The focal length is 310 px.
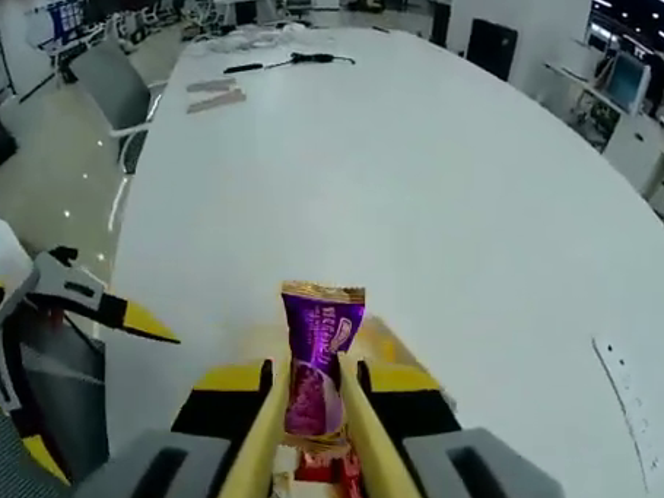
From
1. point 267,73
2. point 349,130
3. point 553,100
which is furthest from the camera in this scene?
point 553,100

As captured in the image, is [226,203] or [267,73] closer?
[226,203]

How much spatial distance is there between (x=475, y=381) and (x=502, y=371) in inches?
1.51

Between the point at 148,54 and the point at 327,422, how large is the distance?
5359 millimetres

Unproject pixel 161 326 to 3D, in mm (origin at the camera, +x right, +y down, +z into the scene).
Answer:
(-133, 63, 210)

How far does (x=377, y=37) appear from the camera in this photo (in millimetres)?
1185

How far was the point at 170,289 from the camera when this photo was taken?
0.328m

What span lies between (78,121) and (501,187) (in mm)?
3942

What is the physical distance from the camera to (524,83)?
77.88 inches

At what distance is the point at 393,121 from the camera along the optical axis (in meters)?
0.603

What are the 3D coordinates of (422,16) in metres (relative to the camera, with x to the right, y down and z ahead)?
(1.610, -3.900, 3.969)

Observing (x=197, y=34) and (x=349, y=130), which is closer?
(x=349, y=130)

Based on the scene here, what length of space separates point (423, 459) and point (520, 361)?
31.8 cm

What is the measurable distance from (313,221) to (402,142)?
0.879ft

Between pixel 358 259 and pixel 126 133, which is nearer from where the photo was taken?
pixel 358 259

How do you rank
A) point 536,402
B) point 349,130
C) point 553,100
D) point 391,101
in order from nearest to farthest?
point 536,402 → point 349,130 → point 391,101 → point 553,100

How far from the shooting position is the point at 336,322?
5.74 inches

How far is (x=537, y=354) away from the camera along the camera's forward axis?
0.292 metres

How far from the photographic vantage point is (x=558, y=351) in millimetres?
292

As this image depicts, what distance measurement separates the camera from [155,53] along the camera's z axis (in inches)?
135.13

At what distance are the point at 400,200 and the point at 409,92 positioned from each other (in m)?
0.454

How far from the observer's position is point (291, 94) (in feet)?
2.219

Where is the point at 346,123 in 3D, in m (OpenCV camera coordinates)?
(0.031, -0.254, 0.586)
